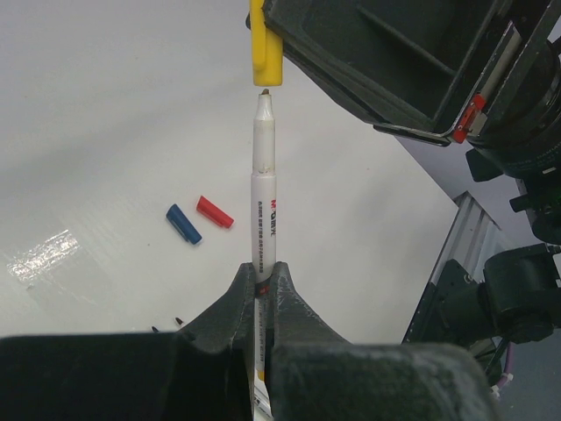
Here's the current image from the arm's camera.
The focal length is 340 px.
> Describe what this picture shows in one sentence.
A dark gripper holds a white marker upright just below a yellow cap held by another robot gripper, above a pale table with a red cap and a blue cap on it.
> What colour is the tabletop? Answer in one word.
White
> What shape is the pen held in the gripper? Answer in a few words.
Long, thin and cylindrical
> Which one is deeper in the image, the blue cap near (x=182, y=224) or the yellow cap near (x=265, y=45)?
The farther one is the blue cap.
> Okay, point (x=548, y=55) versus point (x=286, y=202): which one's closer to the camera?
The closer one is point (x=548, y=55).
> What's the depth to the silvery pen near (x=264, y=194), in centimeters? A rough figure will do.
Approximately 12 cm.
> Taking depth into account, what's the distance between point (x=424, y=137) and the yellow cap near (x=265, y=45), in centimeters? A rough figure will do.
It comes to 8 cm.
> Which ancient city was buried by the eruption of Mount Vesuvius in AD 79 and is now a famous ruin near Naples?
The city was Pompeii.
